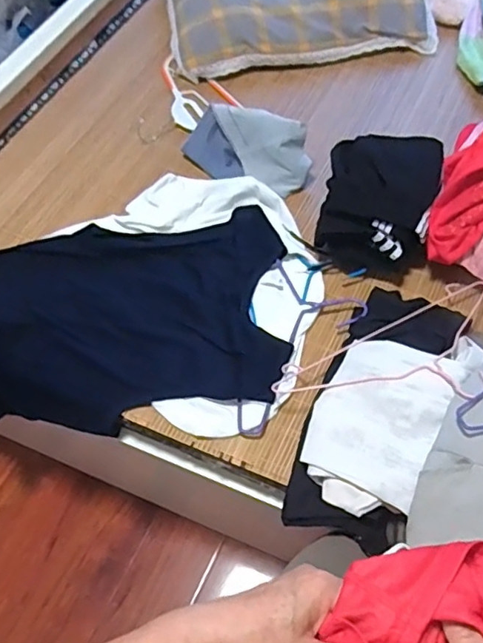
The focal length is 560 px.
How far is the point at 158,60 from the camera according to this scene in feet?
4.106

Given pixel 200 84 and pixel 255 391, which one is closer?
pixel 255 391

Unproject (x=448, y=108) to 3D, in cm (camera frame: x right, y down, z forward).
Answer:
(40.4, -40.9, 112.6)

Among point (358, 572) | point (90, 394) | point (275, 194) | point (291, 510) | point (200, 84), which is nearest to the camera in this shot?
point (358, 572)

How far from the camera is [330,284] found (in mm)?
904

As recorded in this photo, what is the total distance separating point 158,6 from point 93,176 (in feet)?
1.597

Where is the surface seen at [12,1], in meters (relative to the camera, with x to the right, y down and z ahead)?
(-0.737, -1.030, 2.068)

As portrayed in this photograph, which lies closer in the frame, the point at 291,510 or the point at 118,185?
the point at 291,510

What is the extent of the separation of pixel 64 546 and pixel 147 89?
927 millimetres

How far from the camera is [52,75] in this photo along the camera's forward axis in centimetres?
122.5

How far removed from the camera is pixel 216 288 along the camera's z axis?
90.8 centimetres

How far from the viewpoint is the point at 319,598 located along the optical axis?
0.355 metres

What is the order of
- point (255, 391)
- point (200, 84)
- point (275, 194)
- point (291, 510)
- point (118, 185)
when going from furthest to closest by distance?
point (200, 84) → point (118, 185) → point (275, 194) → point (255, 391) → point (291, 510)

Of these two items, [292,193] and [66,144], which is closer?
[292,193]

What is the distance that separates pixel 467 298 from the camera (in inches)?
33.84

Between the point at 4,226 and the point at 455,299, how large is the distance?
76.0cm

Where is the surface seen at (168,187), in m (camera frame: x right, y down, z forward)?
(-0.122, -0.225, 1.024)

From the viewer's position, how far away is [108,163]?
110.6cm

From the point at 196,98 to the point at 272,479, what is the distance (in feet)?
2.648

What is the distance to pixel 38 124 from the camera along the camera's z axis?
1167 millimetres

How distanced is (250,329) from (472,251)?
0.358m

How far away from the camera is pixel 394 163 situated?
89.6 centimetres

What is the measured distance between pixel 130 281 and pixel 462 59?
2.677 feet
